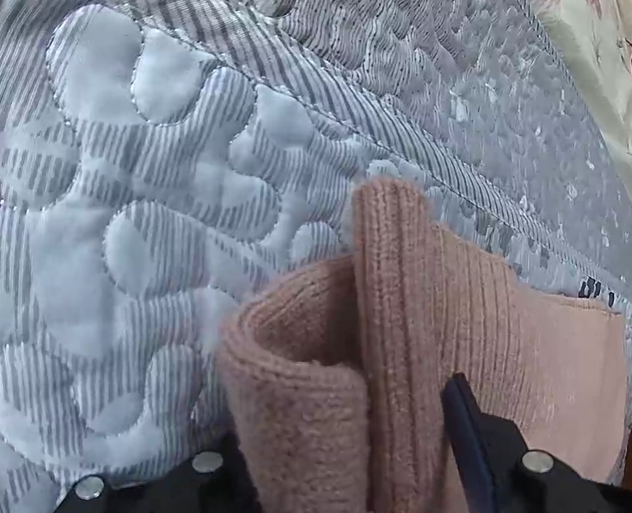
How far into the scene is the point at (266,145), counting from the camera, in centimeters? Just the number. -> 9.9
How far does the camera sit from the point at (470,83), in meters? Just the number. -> 0.198
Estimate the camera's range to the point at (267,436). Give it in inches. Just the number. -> 2.7
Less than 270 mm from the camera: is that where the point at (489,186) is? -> yes
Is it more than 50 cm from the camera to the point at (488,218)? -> no
